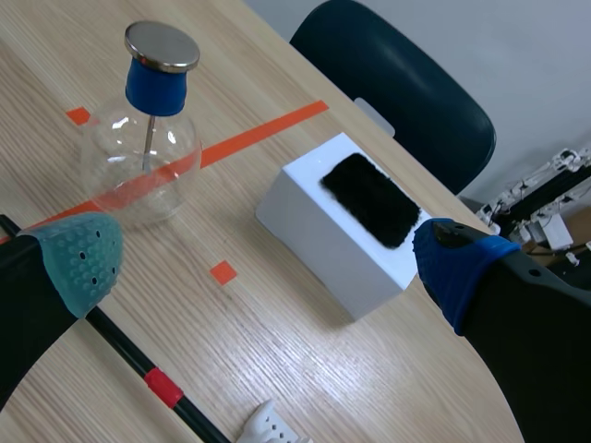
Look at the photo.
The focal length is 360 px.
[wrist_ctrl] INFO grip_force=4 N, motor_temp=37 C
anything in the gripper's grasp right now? No, nothing held between the fingers
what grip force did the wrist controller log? The logged grip force was 4 N.
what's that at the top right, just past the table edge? It's a dark chair with a rounded back.
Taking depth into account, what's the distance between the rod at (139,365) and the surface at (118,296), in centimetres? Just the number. 6.4
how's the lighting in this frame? Bright enough, with some glare on the table
